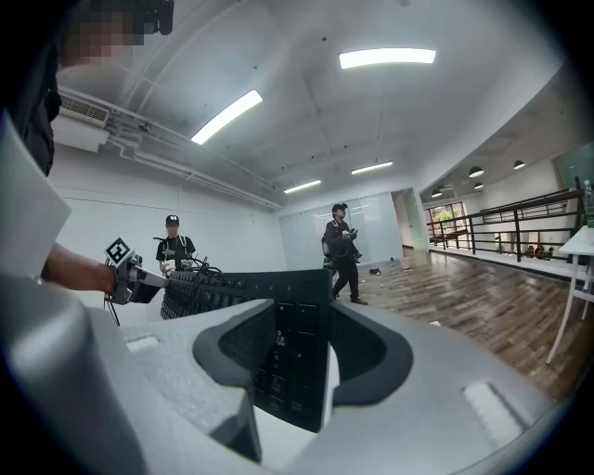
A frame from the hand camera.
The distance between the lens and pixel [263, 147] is 297.6cm.
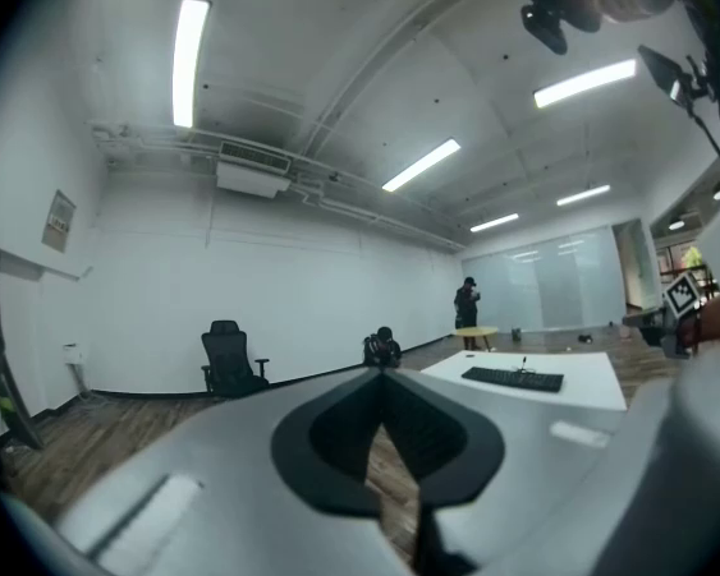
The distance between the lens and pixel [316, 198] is 273.8cm.
